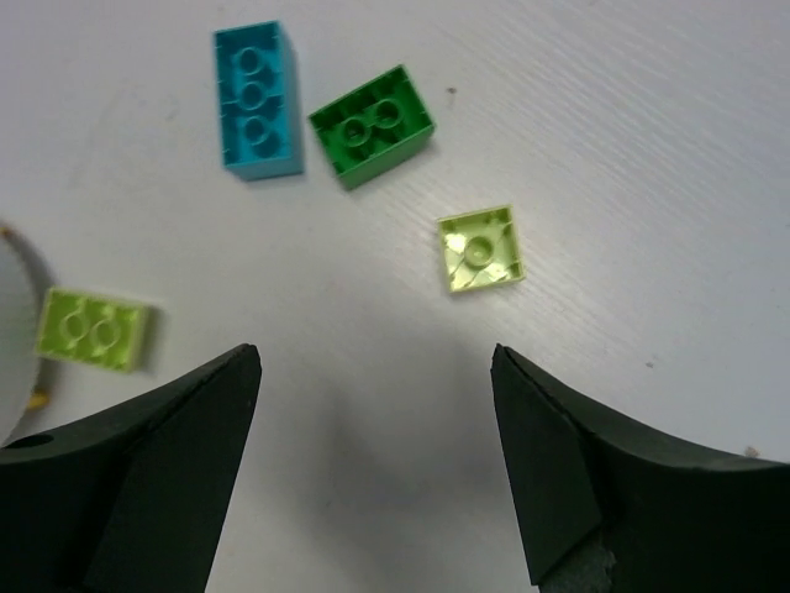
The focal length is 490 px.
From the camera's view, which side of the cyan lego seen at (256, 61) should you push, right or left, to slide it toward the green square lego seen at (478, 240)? left
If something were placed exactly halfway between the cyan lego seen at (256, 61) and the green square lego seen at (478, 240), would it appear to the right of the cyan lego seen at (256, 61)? yes
